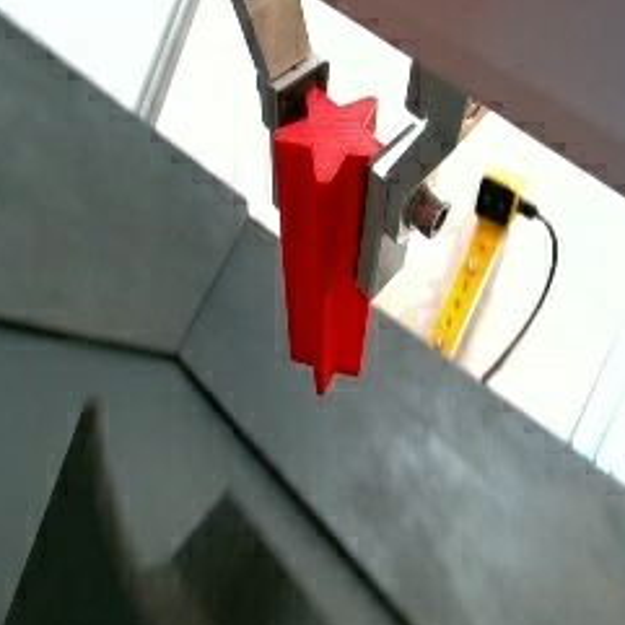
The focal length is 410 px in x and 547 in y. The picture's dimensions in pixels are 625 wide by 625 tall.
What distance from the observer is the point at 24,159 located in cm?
33.7

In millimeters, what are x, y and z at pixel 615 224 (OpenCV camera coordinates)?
(347, -76, 464)

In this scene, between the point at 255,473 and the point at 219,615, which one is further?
the point at 255,473

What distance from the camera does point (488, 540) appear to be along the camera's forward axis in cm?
32.0

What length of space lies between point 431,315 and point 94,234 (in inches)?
15.93

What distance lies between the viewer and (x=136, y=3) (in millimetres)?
872

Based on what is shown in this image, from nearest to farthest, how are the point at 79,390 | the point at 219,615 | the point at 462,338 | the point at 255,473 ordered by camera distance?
the point at 219,615 < the point at 79,390 < the point at 255,473 < the point at 462,338

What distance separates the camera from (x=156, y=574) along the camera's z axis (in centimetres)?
20.0

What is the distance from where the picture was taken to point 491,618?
28.9cm

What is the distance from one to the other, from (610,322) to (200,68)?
80.8 cm

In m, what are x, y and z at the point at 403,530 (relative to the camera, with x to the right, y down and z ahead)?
(0.073, 0.131, 0.326)

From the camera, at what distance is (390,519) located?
1.088 feet

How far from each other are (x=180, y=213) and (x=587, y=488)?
46.3 centimetres

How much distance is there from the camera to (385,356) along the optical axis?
437mm

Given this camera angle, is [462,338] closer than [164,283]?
No

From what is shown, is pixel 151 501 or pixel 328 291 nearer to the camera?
pixel 328 291

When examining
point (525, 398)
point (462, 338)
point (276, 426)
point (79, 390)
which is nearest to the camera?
point (79, 390)

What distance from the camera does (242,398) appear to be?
1.338 feet

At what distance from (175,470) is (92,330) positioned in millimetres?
143

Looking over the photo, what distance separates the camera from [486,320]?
520 millimetres

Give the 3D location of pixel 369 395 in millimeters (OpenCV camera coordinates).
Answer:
(57, 62, 406)

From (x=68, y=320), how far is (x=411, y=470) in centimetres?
31.3

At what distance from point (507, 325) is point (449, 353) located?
0.082 m
